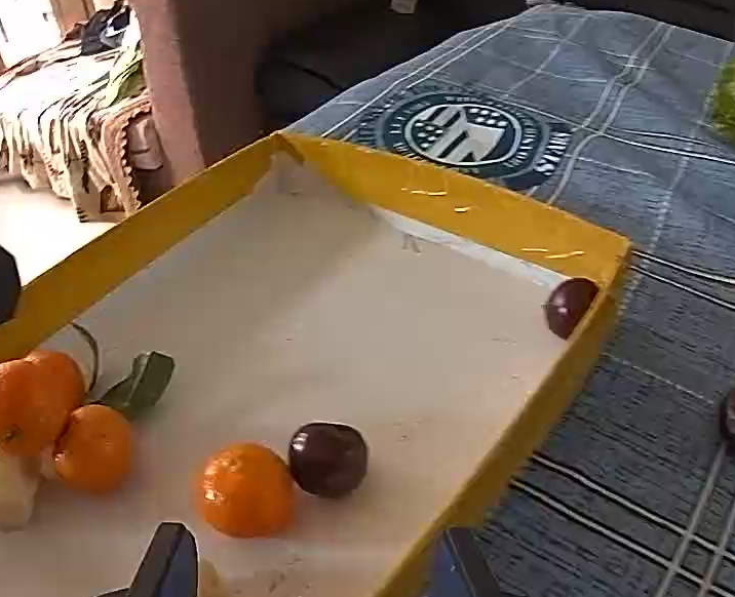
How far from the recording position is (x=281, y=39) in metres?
1.39

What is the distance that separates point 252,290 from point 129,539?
145 millimetres

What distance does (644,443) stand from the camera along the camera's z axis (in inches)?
9.13

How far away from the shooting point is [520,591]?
0.624 feet

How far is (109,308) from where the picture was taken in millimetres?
313

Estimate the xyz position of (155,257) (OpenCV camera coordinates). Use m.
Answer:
(-0.116, -0.024, 0.335)

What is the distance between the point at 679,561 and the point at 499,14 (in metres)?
1.54

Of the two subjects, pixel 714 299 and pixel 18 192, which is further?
pixel 18 192

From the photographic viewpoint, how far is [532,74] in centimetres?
51.4

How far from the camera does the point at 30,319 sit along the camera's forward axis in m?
0.28

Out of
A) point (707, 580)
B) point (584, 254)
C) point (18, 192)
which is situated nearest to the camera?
point (707, 580)

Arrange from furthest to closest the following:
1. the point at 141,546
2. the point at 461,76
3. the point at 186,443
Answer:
the point at 461,76
the point at 186,443
the point at 141,546

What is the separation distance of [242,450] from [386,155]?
0.19 m

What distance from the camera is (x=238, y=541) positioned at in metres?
0.21

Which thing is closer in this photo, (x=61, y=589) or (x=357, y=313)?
(x=61, y=589)

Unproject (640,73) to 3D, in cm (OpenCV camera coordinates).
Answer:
(24.8, -20.9, 51.0)

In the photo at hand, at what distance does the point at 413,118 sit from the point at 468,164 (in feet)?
0.24

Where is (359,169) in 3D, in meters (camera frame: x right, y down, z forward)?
(-0.004, -0.073, 0.354)

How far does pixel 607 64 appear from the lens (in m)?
0.52

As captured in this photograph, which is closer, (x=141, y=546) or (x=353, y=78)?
(x=141, y=546)

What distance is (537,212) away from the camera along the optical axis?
294 millimetres

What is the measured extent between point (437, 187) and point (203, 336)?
0.14 m

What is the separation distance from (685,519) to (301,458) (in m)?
0.15
